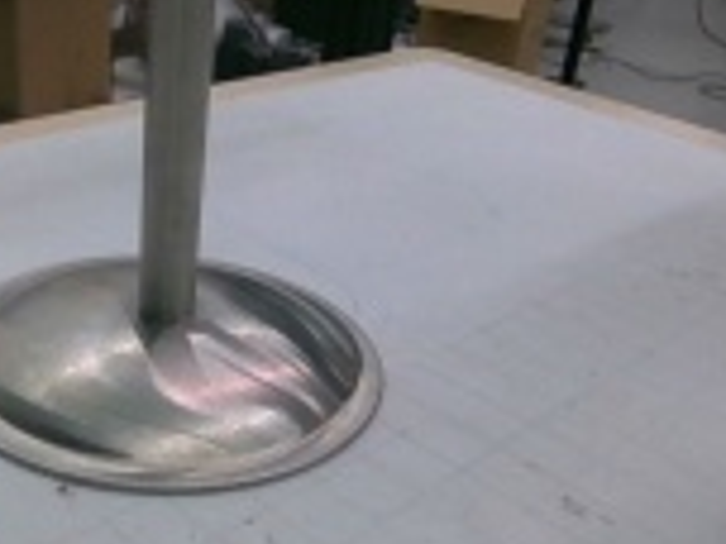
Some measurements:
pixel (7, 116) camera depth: 2327 mm
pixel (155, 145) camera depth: 313 mm
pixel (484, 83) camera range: 731 mm
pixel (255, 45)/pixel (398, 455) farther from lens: Pixel (255, 45)
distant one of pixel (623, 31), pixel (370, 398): Pixel (623, 31)
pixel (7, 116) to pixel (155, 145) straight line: 2173 mm
